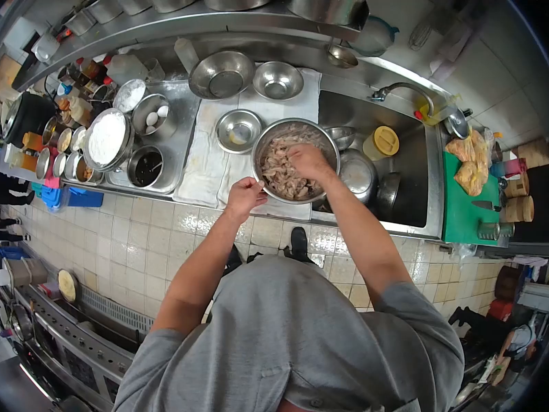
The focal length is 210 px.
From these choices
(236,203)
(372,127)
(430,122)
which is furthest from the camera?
(372,127)

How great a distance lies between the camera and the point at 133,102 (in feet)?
2.172

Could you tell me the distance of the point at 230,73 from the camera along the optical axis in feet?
2.270

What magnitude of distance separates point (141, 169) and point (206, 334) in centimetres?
63.3

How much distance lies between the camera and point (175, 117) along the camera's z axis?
2.245 feet

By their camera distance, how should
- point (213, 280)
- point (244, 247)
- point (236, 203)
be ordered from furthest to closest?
point (244, 247), point (236, 203), point (213, 280)

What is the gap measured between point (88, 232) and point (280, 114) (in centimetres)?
238.1

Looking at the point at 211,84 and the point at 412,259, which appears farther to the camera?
the point at 412,259

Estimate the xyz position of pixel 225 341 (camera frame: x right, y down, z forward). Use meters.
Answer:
(-0.058, 0.170, 0.220)

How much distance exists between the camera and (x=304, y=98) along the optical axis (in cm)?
69.7

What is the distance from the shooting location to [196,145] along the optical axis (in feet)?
2.220

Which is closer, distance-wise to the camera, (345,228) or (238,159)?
(345,228)

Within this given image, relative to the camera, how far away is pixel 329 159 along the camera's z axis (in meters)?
0.630

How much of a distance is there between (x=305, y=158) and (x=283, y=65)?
1.210ft

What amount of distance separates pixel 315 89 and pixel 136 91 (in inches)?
28.82

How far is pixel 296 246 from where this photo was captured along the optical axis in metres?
1.524

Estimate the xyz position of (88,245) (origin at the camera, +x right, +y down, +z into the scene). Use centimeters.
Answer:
(-206.0, 44.7, 164.2)

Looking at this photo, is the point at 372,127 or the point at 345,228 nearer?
the point at 345,228

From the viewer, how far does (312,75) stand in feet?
2.299

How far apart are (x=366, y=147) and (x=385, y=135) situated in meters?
0.142

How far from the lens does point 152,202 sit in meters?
1.566

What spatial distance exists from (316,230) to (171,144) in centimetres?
122.3

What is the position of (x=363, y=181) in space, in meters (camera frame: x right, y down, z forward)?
(0.398, -0.110, 0.878)
